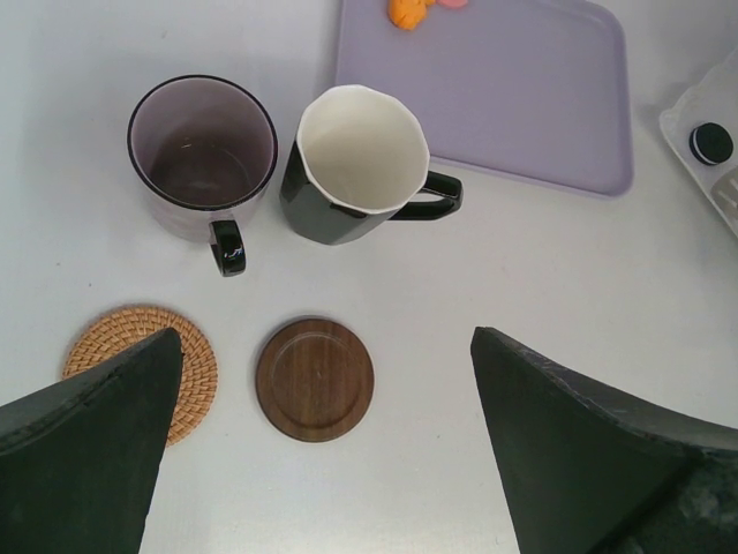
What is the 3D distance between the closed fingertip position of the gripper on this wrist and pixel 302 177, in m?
0.161

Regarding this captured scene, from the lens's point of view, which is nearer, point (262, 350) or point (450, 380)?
point (262, 350)

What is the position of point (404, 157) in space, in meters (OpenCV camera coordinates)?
(0.022, -0.077, 0.321)

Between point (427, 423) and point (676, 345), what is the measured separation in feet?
0.884

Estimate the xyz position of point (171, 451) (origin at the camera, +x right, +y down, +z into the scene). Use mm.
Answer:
(-135, 119, 327)

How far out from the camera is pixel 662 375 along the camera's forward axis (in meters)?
0.477

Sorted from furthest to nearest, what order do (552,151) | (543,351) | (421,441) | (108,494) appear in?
(552,151) > (543,351) > (421,441) > (108,494)

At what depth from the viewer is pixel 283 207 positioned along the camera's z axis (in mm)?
352

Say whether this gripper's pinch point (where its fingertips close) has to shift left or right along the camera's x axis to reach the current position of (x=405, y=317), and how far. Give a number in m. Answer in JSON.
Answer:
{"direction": "right", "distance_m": 0.041}

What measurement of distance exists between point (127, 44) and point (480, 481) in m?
0.444

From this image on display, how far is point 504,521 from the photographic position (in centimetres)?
39.7

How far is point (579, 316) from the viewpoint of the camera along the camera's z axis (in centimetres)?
46.1

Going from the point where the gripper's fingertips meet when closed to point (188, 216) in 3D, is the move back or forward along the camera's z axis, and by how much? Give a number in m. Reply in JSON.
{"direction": "forward", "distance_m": 0.146}

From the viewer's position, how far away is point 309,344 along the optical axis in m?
0.369

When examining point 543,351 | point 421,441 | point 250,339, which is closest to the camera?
point 250,339

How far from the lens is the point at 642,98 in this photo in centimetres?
54.6

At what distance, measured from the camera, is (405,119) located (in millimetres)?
314

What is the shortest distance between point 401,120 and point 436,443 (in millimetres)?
243

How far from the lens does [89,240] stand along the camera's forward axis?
337 millimetres

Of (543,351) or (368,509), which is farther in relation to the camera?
(543,351)

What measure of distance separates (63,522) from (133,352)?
0.043 metres

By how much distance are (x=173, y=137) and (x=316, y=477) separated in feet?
0.867

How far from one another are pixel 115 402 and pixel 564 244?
443mm

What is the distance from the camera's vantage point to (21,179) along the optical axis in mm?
331

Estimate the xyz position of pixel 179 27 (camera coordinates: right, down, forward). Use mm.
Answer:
(-155, -204, 393)

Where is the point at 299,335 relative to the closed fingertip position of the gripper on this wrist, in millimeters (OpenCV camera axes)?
(-40, 25, 219)
